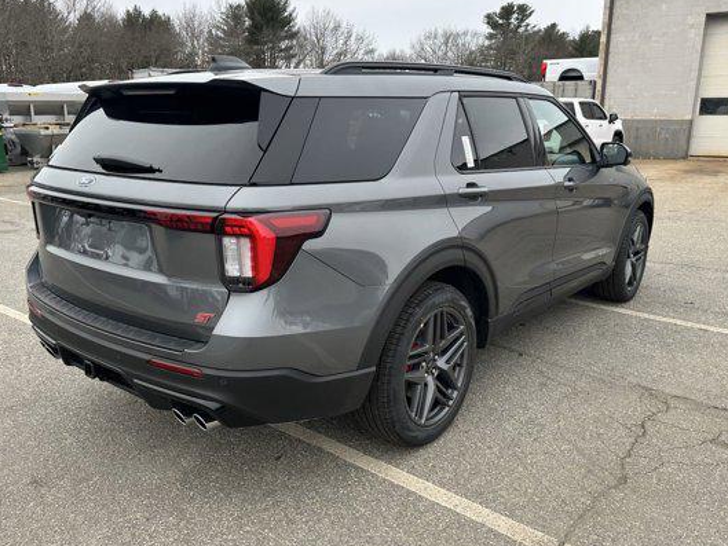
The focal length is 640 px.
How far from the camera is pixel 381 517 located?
2606mm

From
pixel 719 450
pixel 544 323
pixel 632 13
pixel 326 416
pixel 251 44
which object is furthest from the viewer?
pixel 251 44

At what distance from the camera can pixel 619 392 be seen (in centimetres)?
373

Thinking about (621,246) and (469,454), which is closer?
(469,454)

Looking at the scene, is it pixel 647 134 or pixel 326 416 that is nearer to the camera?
pixel 326 416

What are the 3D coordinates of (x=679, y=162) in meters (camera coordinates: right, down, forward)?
(8.98, -3.14, 18.20)

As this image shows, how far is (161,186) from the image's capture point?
8.16 ft

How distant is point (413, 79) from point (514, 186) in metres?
0.86

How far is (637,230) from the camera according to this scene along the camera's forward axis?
5389mm

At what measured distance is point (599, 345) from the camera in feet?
14.6

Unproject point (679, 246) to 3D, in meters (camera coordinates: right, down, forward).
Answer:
(3.90, -0.32, 7.89)

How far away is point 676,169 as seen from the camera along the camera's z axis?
16.7 m

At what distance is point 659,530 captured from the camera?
251cm

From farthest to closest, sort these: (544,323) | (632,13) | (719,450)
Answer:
(632,13)
(544,323)
(719,450)

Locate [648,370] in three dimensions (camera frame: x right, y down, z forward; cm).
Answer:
(181, 62, 405)

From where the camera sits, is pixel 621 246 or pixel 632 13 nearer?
pixel 621 246

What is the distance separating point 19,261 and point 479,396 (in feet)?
17.6

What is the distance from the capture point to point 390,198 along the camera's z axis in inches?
107

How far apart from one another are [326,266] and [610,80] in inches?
780

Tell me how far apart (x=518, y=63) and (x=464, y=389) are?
2217 inches

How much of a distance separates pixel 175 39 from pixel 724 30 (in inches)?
1702

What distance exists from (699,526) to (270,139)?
2268mm

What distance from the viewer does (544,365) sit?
162 inches
